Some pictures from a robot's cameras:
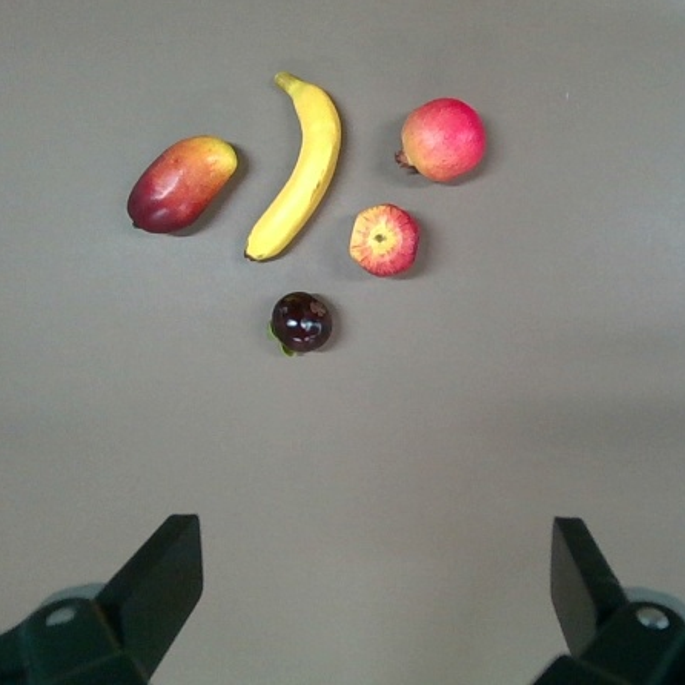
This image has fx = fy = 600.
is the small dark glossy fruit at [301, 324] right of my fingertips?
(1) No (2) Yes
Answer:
1
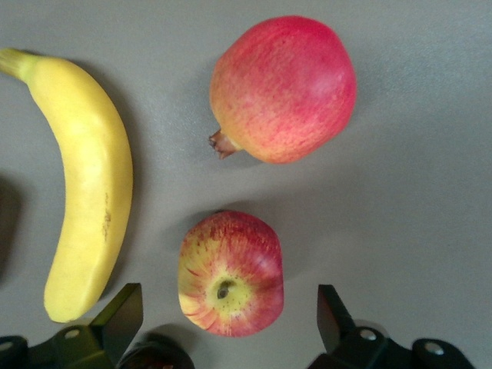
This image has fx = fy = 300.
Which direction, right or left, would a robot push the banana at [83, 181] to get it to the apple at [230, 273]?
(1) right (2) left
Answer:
1
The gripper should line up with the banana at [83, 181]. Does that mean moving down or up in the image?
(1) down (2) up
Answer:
2
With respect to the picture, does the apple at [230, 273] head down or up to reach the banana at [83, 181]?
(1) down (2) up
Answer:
2
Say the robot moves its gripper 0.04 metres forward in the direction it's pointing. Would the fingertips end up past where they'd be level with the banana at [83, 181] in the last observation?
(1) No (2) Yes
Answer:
2
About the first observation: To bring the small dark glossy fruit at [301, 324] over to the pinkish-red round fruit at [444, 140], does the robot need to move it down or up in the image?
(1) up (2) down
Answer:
1
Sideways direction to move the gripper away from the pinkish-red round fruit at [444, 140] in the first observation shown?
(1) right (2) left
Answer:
2
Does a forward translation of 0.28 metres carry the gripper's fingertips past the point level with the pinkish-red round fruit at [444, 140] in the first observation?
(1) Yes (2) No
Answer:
2
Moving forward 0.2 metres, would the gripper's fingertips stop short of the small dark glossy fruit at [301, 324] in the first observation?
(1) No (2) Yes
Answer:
2
